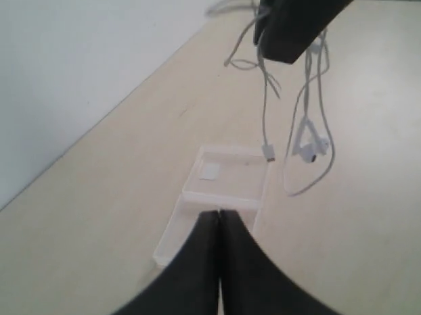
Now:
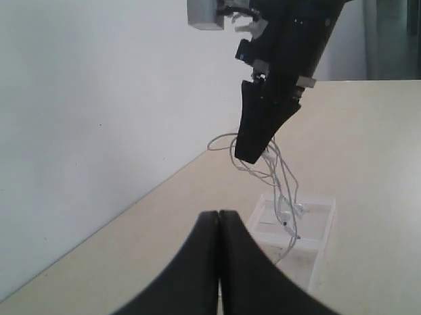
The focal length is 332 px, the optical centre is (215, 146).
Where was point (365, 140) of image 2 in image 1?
[304, 80]
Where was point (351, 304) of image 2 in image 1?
[286, 266]
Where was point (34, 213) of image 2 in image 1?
out of view
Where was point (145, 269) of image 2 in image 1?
[79, 238]
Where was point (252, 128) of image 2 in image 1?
moved
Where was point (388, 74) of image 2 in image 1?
out of view
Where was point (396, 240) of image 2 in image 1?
[329, 197]
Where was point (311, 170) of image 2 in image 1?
[250, 117]
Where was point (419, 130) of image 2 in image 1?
[357, 69]
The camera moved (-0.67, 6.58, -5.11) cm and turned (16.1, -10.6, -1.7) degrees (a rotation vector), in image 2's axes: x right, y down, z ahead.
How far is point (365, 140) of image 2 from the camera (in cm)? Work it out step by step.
In image 1: (304, 80)
Lens distortion: small
With the camera's turn undone = (304, 80) rotated by (-16.1, 10.6, 1.7) degrees = (373, 177)
Shift in y = 177 - 140 = 37 px
Pixels from centre = 177 - 146 = 31 px
Depth = (focal length · move down - pixels from centre · move ahead) / shift = (332 · 6.58 - 31 · (-5.11)) / 37 = (2184.56 - (-158.41)) / 37 = 2342.97 / 37 = 63.3 cm
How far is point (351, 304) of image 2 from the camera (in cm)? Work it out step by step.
In image 1: (286, 266)
Lens distortion: small
With the camera's turn undone = (286, 266) rotated by (-16.1, 10.6, 1.7) degrees = (367, 404)
Shift in y = 404 - 304 = 100 px
Pixels from centre = 404 - 146 = 258 px
Depth = (focal length · move down - pixels from centre · move ahead) / shift = (332 · 6.58 - 258 · (-5.11)) / 100 = (2184.56 - (-1318.38)) / 100 = 3502.94 / 100 = 35.0 cm
